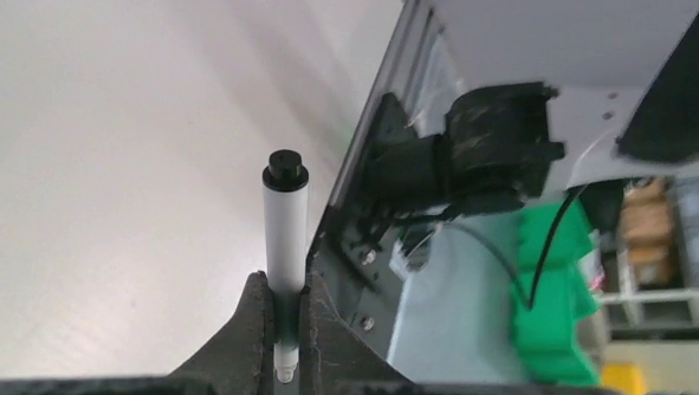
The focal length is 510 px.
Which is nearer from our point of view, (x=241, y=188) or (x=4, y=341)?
(x=4, y=341)

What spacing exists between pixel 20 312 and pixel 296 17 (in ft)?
1.007

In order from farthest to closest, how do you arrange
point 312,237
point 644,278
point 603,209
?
point 644,278, point 603,209, point 312,237

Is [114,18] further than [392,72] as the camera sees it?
No

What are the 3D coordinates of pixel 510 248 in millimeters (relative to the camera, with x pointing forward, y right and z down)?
(744, 225, 74)

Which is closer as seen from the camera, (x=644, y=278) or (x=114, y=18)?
(x=114, y=18)

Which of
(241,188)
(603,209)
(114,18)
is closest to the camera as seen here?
(114,18)

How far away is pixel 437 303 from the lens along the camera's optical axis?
533mm

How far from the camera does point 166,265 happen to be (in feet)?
0.879

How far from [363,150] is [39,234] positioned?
11.32 inches

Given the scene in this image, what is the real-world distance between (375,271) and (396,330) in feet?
0.214

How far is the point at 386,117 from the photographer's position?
48.9 centimetres

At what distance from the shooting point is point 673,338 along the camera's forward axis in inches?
122.33

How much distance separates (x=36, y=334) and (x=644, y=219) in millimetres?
3909

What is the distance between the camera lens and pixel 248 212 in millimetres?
329

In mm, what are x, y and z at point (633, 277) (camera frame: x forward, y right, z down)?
(3387, 1784, 511)

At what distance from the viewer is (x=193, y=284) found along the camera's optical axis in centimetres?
28.1

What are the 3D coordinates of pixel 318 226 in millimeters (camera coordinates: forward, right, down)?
(393, -25, 23)

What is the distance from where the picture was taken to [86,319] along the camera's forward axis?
0.736ft

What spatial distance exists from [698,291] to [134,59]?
3638 mm

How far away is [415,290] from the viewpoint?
19.65 inches

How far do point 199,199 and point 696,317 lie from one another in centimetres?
357.0

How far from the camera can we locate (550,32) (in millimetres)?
666
